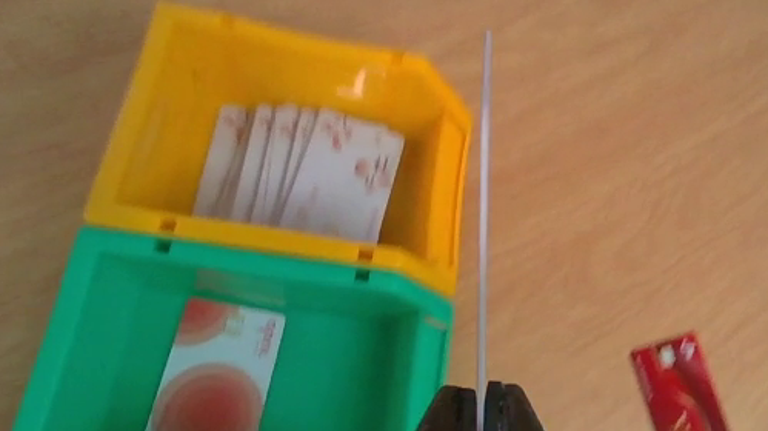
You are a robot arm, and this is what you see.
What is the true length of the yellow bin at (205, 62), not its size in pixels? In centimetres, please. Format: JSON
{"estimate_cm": 18}
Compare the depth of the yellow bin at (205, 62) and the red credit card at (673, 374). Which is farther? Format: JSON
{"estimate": "red credit card"}
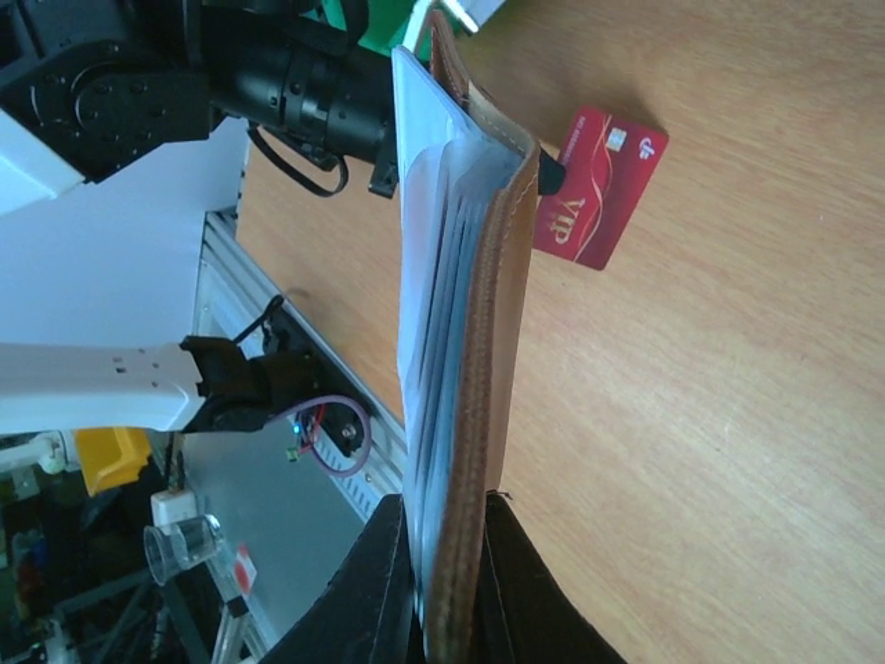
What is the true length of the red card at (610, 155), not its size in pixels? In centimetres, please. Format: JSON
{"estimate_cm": 8}
